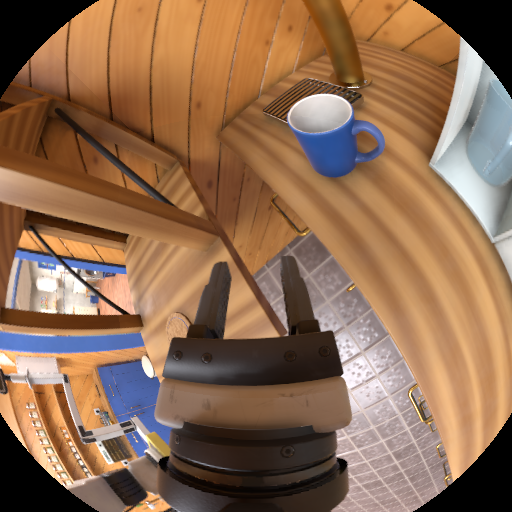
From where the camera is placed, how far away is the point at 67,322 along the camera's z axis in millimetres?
197

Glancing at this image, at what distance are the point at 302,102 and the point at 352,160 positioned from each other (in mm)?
99

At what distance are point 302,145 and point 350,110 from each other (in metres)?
0.075

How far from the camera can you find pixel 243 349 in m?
0.062

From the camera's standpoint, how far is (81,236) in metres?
0.338

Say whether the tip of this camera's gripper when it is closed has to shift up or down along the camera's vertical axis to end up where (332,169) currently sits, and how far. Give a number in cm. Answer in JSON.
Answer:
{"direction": "up", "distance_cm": 12.2}

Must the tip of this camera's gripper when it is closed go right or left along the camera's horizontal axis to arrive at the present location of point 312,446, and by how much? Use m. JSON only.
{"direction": "right", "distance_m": 0.016}

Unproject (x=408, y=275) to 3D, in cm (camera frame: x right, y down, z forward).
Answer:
(18.3, 2.3, 16.3)

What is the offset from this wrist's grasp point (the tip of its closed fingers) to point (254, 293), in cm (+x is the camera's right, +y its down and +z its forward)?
(-0.1, 3.7, 8.8)

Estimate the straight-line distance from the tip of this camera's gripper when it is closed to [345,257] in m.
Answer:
0.138

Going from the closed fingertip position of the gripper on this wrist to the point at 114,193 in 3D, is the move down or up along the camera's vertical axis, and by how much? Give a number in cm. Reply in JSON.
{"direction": "up", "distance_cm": 6.9}

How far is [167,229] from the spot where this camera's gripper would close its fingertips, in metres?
0.125

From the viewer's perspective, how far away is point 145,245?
38.6 centimetres

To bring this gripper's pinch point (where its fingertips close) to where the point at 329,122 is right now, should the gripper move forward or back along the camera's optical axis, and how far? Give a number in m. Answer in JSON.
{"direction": "forward", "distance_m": 0.062}

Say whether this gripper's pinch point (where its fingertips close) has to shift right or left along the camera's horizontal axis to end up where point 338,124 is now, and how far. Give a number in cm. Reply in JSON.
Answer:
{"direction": "right", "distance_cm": 11.6}

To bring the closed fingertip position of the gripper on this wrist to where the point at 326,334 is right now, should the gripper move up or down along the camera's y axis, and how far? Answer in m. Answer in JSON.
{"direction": "down", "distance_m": 0.022}

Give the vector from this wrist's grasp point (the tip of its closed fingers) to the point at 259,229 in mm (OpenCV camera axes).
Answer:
(18, -139, 758)

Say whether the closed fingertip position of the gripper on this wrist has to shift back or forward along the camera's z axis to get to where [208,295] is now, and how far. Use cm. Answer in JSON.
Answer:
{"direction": "back", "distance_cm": 3.0}

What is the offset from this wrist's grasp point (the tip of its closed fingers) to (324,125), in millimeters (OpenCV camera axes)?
(100, -196, 70)
